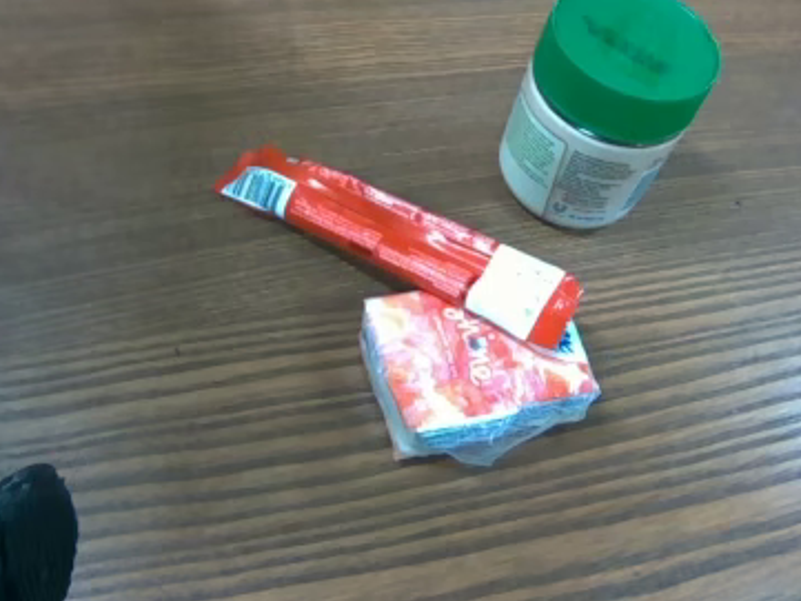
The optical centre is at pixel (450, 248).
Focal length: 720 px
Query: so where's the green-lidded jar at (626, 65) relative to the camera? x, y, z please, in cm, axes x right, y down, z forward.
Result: (6.3, -6.5, 25.5)
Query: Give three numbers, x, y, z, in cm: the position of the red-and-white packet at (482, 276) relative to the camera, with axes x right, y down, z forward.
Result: (1.2, 1.0, 25.1)
